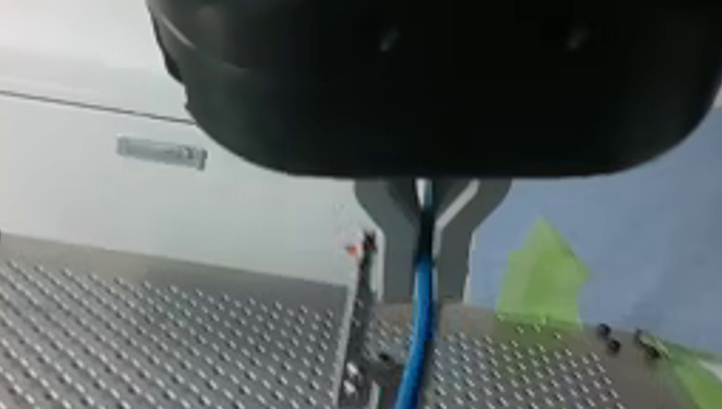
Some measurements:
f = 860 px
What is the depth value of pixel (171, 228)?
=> approx. 46.0 inches
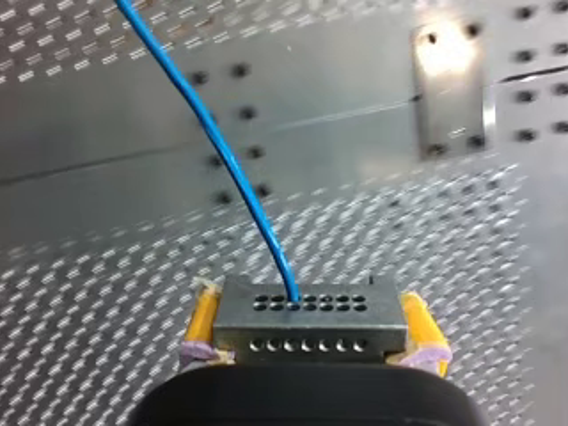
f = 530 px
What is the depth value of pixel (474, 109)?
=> approx. 15.9 inches
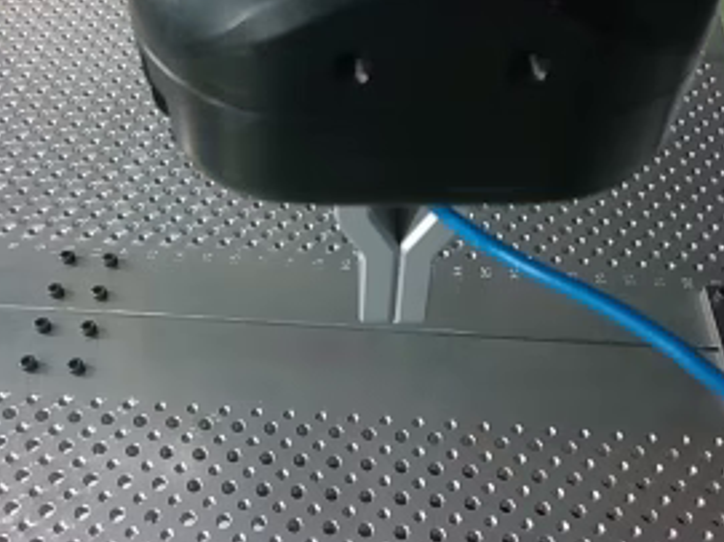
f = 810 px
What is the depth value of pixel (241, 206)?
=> approx. 24.0 inches
